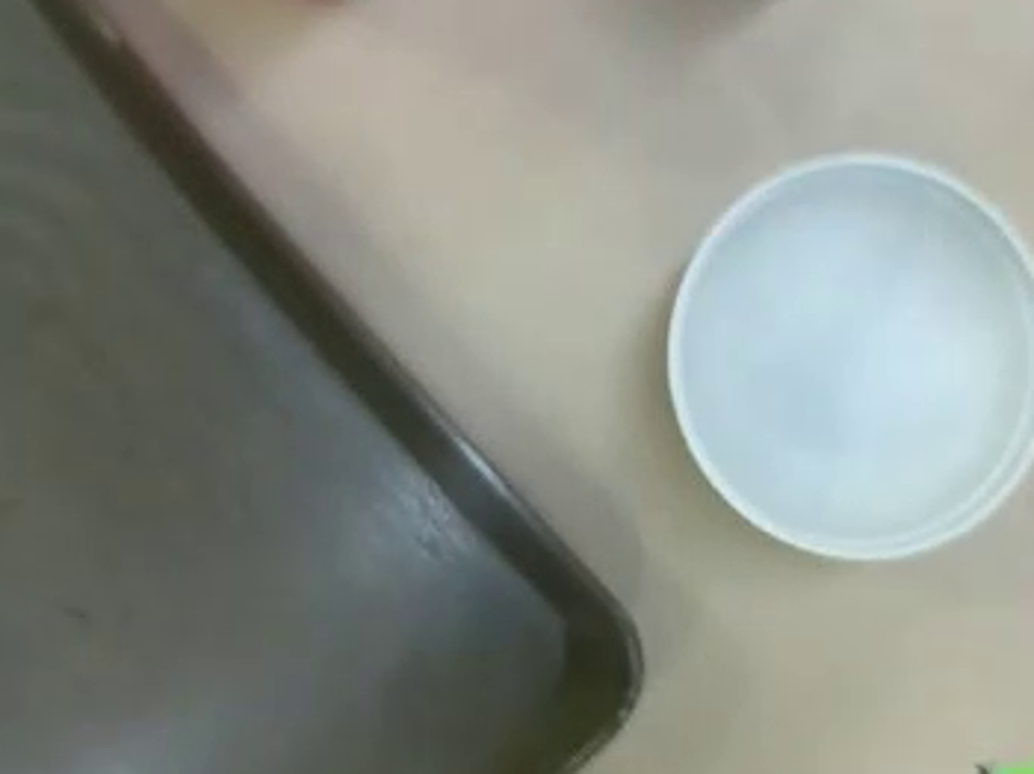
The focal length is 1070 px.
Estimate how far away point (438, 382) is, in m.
0.323
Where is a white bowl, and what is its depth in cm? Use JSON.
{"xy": [861, 338], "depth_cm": 31.6}
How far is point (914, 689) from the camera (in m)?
0.352
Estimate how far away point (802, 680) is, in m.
0.347
